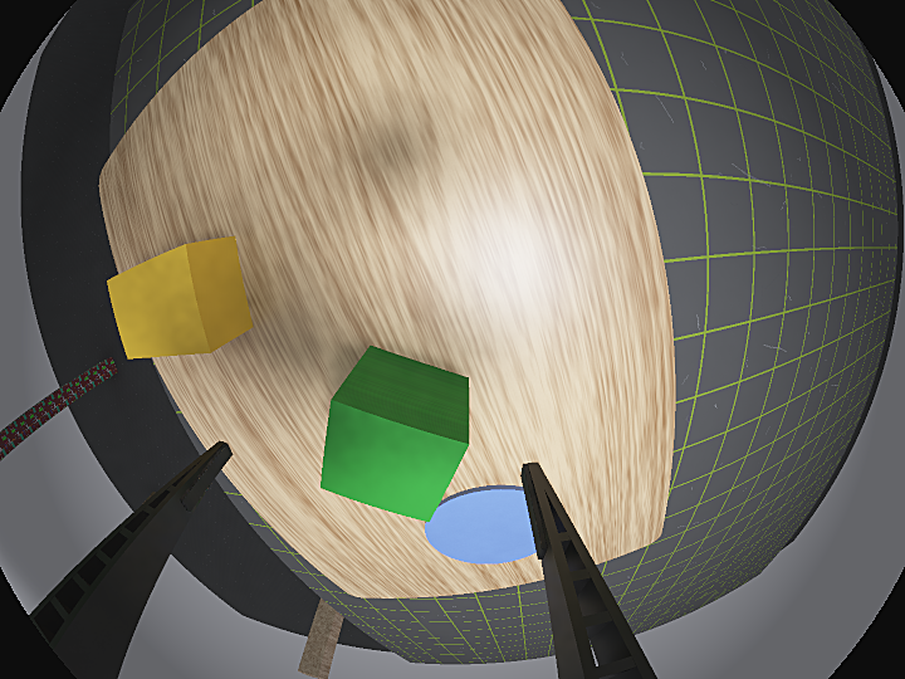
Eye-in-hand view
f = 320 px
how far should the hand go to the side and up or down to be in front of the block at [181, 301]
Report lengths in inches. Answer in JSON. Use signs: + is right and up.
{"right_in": -3.7, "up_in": 1.9}
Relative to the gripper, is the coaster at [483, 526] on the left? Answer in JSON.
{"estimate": false}
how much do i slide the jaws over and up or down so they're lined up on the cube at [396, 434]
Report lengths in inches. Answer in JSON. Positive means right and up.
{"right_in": 0.4, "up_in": 0.0}
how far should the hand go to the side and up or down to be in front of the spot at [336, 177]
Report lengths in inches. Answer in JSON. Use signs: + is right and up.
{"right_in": -0.9, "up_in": 3.7}
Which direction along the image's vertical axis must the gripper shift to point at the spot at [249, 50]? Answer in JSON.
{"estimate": "up"}
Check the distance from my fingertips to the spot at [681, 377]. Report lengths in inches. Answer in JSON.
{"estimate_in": 7.0}
